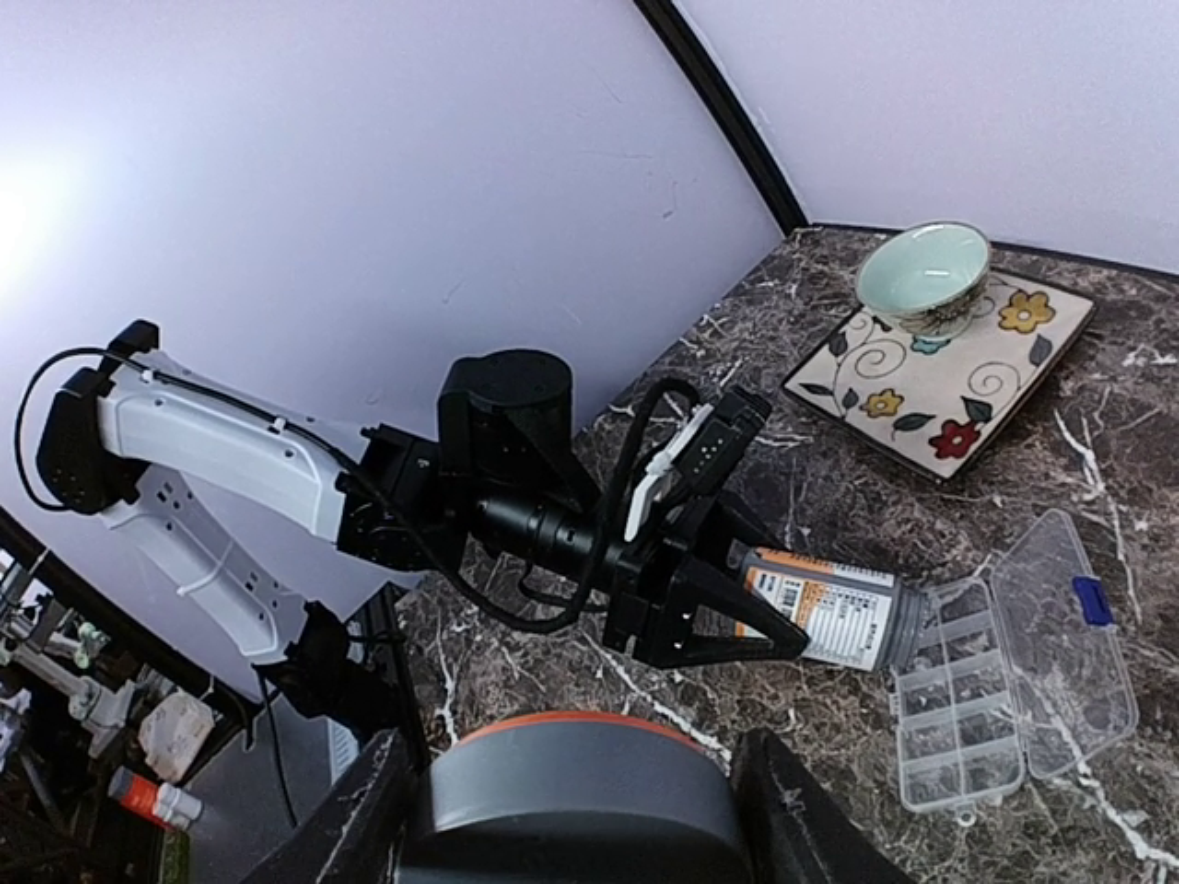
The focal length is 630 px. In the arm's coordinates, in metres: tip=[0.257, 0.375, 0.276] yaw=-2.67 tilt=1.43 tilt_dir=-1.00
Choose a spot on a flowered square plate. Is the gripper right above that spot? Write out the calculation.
Flowered square plate: at (927, 400)
Going straight down, the gripper lands at: (574, 763)
Offset right in the image ≈ 0.148 m
Offset up in the image ≈ 0.321 m
Image right, in the arm's axes = (cos(yaw), sin(yaw)) = (cos(-2.67), sin(-2.67)) = (-0.891, -0.454)
Image up, in the arm's axes = (-sin(yaw), cos(yaw)) = (0.454, -0.891)
Move = offset right × image right + offset up × image up = 0.148 × (-0.891, -0.454) + 0.321 × (0.454, -0.891) = (0.014, -0.353) m
Target = tip + move = (0.257, 0.375) + (0.014, -0.353) = (0.271, 0.022) m
Length of the move = √(0.014² + (-0.353)²) = 0.353 m
Lined up (within 0.02 m)? 0.353 ≥ 0.02, so no
